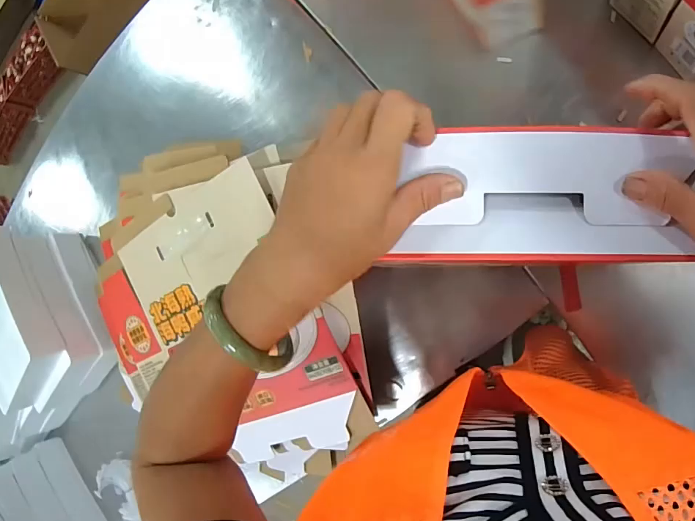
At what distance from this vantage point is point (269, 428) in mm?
575

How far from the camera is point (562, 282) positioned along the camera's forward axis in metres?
0.53

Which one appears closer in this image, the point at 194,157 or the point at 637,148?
the point at 637,148

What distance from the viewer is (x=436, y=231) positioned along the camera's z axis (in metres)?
0.29

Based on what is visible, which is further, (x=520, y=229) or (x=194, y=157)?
(x=194, y=157)

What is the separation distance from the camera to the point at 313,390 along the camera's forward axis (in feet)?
1.76

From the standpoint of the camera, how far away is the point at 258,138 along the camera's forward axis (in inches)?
27.10

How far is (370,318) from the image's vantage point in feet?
2.02

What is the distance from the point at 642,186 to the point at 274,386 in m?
0.48

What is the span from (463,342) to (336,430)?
19.9 centimetres

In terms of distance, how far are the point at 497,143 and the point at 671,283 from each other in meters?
0.39

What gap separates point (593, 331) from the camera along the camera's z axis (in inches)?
20.12

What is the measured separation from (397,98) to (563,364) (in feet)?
1.23

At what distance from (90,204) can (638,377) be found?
213.1 cm

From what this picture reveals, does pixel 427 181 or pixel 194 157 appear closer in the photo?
pixel 427 181

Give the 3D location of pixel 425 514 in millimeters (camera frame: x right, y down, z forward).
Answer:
(35, 131, 202)

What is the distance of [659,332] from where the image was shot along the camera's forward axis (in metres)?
0.48

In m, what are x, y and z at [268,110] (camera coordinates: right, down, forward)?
(-0.130, -0.234, 0.678)

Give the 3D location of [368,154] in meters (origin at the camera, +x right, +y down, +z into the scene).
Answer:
(0.011, -0.061, 0.257)

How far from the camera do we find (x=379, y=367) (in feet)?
1.98

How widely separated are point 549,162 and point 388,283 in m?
0.36
